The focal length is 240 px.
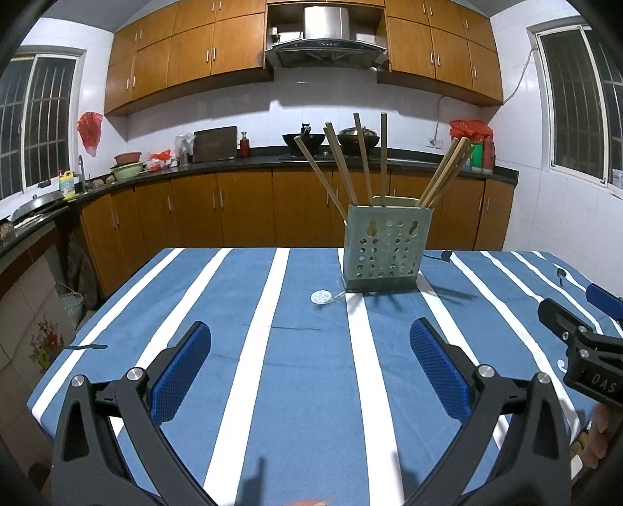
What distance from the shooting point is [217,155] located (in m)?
1.86

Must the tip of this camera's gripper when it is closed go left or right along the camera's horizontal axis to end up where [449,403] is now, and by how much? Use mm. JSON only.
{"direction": "right", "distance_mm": 52}

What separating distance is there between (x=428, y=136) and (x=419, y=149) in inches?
6.28

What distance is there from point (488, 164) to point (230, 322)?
2324 mm

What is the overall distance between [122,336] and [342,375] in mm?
307

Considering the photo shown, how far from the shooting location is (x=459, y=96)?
4.996ft

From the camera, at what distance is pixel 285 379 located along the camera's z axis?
0.23m

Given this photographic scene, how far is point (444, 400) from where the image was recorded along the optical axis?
0.07m

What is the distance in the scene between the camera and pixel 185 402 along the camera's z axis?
187 mm

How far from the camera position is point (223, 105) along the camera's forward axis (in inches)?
68.43

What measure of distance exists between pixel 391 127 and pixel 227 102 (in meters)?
1.46

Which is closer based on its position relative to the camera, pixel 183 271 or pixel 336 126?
pixel 183 271

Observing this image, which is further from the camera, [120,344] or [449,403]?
[120,344]

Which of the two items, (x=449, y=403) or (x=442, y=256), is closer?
(x=449, y=403)

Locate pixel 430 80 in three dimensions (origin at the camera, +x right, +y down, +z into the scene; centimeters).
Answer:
(93.1, -134.0, 133.4)

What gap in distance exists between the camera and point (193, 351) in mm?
92

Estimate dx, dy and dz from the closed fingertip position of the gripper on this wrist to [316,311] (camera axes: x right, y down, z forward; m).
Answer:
(0.009, 0.049, 0.209)

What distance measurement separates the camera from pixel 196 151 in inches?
72.03

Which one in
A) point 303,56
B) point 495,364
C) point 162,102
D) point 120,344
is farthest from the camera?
point 162,102

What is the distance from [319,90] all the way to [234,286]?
1942 mm

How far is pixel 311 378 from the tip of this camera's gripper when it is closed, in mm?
142

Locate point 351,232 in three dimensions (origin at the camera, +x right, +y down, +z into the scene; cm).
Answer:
(5.9, -2.8, 34.2)

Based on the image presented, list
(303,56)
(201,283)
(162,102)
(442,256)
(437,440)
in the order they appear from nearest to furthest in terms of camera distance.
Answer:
(437,440)
(201,283)
(442,256)
(303,56)
(162,102)

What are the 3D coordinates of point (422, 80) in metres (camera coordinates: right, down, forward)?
(0.886, -1.364, 1.382)

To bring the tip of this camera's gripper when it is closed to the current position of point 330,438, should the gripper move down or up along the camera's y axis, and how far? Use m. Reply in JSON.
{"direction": "down", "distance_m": 0.130}

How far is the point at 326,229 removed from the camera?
160.5 centimetres

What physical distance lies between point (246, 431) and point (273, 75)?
2.20 metres
